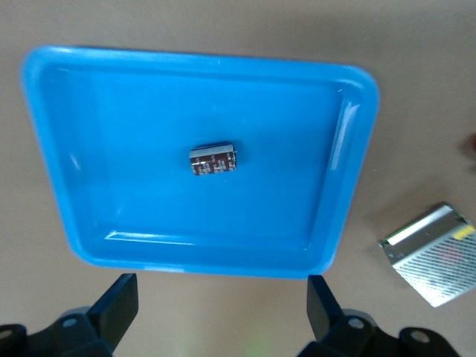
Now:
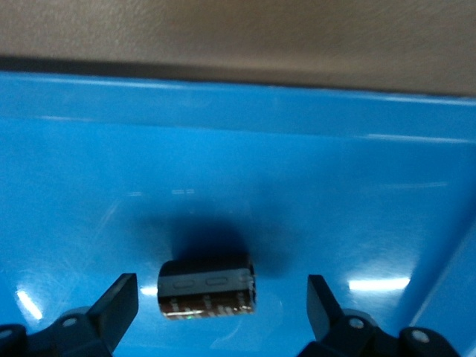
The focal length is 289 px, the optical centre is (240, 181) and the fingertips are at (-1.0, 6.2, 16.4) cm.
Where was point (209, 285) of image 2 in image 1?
[214, 151]
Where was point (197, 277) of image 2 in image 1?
[209, 149]
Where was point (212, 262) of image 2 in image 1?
[215, 144]
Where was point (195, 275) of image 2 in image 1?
[208, 148]
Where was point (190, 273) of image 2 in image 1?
[206, 147]
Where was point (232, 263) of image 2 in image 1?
[225, 144]
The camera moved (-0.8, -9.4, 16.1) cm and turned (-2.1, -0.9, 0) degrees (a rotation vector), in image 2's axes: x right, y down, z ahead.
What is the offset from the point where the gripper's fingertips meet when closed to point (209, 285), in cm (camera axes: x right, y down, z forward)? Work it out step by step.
Match in image 1: (214, 151)
Lens distortion: small
Corrected for the turn = (214, 151) rotated by (2.1, 0.9, 0) degrees = (218, 140)
Disparity in y = 140 − 285 = -145 px
Pixels from centre = 140 − 181 = -41 px
Depth = (focal length × move down − pixels from centre × move ahead) ÷ disparity = (289 × (-9.4) − (-41) × 16.1) ÷ (-145) = (-2716.6 − (-660.1)) ÷ (-145) = -2056.5 ÷ (-145) = 14.2 cm
Right of the camera = (x − centre x) × depth ÷ focal length = (209 − 240) × 14.2 ÷ 289 = -1.5 cm
Down from the camera = (y − centre y) × depth ÷ focal length = (285 − 181) × 14.2 ÷ 289 = 5.1 cm
Offset = (right, down, depth) − fingertips = (-1.5, 5.1, 14.2) − (-1.0, 6.2, 16.4) = (-0.5, -1.1, -2.2) cm
Between the fingers? maybe
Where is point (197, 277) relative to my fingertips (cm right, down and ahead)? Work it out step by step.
Match in image 1: (209, 149)
Lens distortion: small
Corrected for the turn = (209, 149) rotated by (2.1, 0.9, 0) degrees = (213, 138)
Disparity in y = 138 − 277 = -139 px
Pixels from centre = 138 − 181 = -43 px
Depth = (focal length × move down − pixels from centre × move ahead) ÷ disparity = (289 × (-9.4) − (-43) × 16.1) ÷ (-139) = (-2716.6 − (-692.3)) ÷ (-139) = -2024.3 ÷ (-139) = 14.6 cm
Right of the camera = (x − centre x) × depth ÷ focal length = (197 − 240) × 14.6 ÷ 289 = -2.2 cm
Down from the camera = (y − centre y) × depth ÷ focal length = (277 − 181) × 14.6 ÷ 289 = 4.8 cm
Offset = (right, down, depth) − fingertips = (-2.2, 4.8, 14.6) − (-1.0, 6.2, 16.4) = (-1.2, -1.4, -1.8) cm
Between the fingers? maybe
